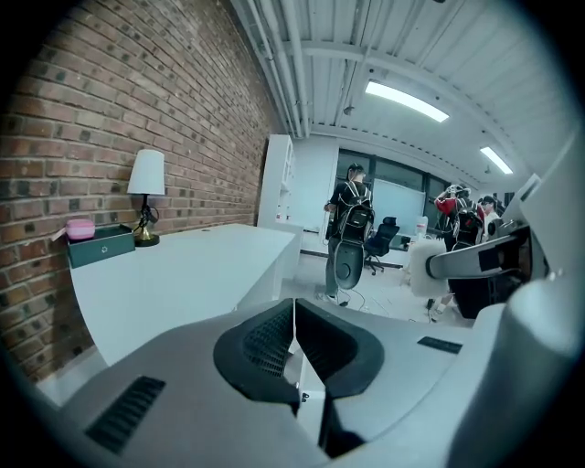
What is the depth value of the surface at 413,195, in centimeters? Approximately 314.0 centimeters.
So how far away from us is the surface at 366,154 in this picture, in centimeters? Approximately 316.9 centimeters.
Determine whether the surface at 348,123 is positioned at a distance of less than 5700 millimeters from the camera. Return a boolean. True
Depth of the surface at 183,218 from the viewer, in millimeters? Approximately 750 millimeters.
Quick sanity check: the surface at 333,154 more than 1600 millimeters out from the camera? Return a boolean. True
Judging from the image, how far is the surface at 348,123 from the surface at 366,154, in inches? Approximately 39.1 inches.
